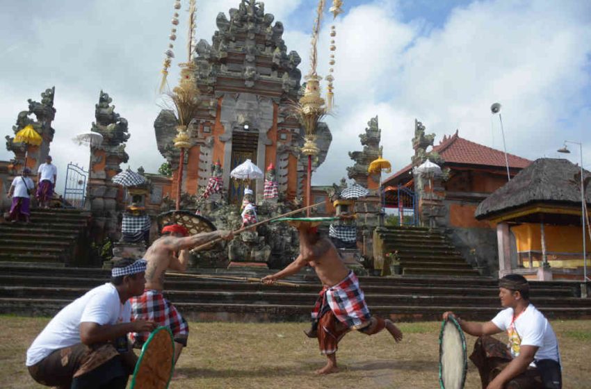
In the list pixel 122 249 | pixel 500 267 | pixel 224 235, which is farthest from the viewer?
pixel 500 267

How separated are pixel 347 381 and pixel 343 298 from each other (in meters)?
0.85

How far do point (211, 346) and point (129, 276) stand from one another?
3.25 metres

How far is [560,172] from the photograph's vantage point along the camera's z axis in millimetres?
15094

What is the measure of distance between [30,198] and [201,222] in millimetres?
10463

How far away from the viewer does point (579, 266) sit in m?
14.7

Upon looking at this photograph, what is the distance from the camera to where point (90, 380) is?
9.68 feet

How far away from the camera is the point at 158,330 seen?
320cm

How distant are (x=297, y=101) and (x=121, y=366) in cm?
1809

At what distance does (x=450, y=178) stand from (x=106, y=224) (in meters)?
16.1

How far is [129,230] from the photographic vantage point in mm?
12422

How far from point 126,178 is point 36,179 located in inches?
211

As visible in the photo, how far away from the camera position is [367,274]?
13039 mm

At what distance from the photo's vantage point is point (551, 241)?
53.1 ft

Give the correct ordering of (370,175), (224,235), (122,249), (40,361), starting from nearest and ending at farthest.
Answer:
(40,361), (224,235), (122,249), (370,175)

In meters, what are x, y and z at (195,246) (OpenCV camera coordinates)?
(-1.13, 0.58, 5.12)

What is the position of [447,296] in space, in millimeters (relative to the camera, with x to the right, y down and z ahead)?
(3395, 2292, 10180)

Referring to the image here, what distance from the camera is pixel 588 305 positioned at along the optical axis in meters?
10.9

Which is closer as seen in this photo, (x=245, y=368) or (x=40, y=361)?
(x=40, y=361)

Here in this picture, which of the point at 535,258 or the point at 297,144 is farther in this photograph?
the point at 297,144

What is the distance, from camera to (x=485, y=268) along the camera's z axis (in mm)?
17984

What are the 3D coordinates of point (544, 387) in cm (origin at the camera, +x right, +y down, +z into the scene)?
(183, 142, 334)

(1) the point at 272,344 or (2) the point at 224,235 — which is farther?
(1) the point at 272,344
